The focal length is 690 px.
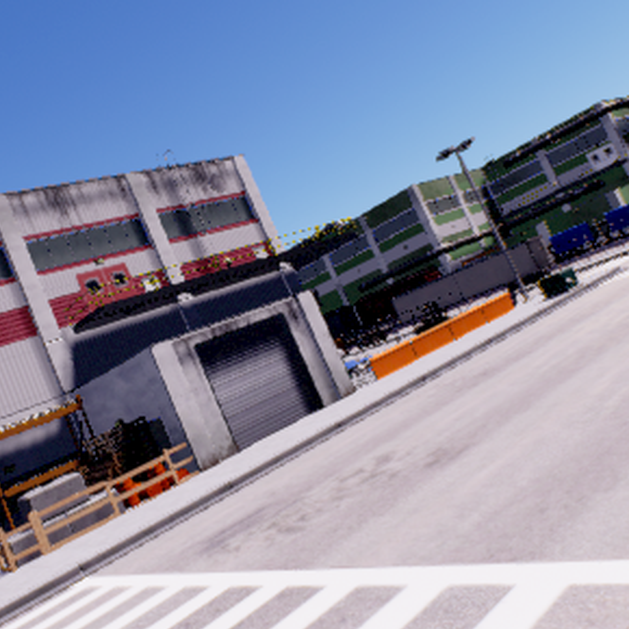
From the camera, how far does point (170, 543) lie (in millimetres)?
16009

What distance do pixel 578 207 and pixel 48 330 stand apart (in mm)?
66973

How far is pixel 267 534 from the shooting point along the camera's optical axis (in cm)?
1337

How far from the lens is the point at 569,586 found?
713 centimetres

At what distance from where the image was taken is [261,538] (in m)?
13.2

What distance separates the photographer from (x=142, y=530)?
1757cm

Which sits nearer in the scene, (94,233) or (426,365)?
(426,365)

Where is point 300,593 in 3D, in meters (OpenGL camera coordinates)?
(-0.27, -3.79, -9.56)

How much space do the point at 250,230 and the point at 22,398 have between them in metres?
17.6

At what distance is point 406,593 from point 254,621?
215 cm

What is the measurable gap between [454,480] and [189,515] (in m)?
8.62

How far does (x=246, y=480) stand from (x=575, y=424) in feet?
33.5

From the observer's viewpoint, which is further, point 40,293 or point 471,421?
point 40,293

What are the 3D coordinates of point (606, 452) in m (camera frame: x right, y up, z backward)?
(4.00, -1.97, -10.79)

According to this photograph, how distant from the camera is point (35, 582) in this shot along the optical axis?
52.9 ft

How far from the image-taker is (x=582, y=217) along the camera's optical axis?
8249 centimetres

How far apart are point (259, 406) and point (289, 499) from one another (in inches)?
478

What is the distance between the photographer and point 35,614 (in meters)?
14.0

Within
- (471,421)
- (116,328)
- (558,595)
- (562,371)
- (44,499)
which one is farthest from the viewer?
(116,328)

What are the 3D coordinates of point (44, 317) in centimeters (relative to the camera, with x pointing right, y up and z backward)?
(-1258, -20, -3042)

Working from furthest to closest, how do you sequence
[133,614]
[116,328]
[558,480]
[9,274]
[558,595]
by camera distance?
1. [116,328]
2. [9,274]
3. [133,614]
4. [558,480]
5. [558,595]

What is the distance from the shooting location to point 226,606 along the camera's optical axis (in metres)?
10.1

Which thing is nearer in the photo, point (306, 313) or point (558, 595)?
point (558, 595)
